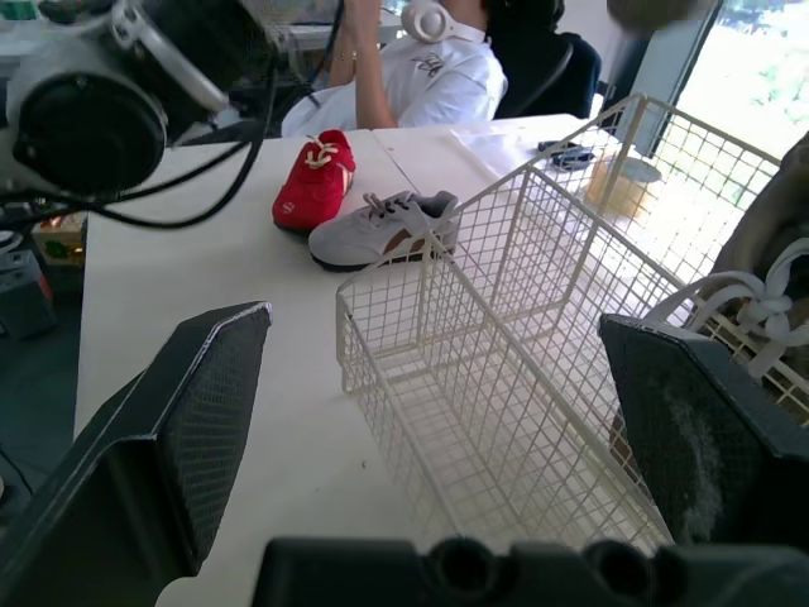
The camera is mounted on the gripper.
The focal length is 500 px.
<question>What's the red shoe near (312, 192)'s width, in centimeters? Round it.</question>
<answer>7</answer>
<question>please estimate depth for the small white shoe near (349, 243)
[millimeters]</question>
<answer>498</answer>
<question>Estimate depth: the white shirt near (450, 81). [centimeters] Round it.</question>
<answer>95</answer>
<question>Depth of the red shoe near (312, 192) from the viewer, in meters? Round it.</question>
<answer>0.55</answer>
